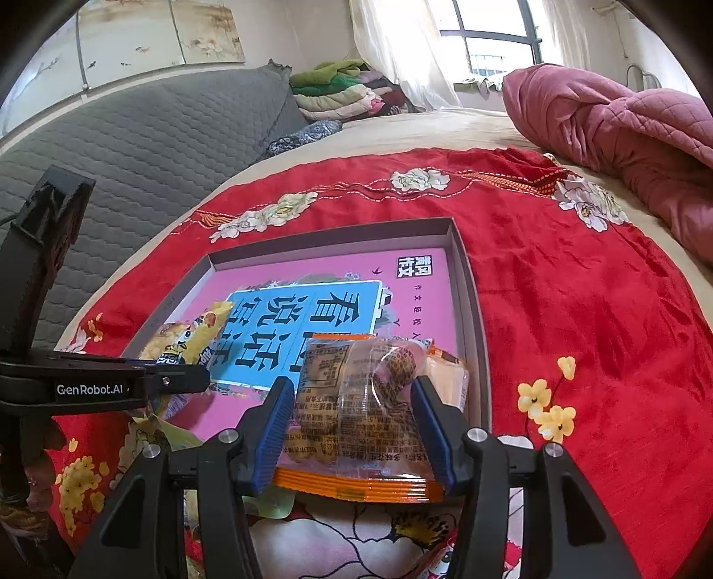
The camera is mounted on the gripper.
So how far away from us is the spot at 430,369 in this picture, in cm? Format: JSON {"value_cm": 12.0}
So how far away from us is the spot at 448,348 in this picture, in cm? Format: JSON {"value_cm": 16.3}
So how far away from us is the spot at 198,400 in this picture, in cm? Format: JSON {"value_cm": 17.6}
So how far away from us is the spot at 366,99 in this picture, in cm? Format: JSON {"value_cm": 135.8}
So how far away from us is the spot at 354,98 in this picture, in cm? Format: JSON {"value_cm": 135.0}
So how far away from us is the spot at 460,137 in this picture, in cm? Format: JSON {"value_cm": 62.6}
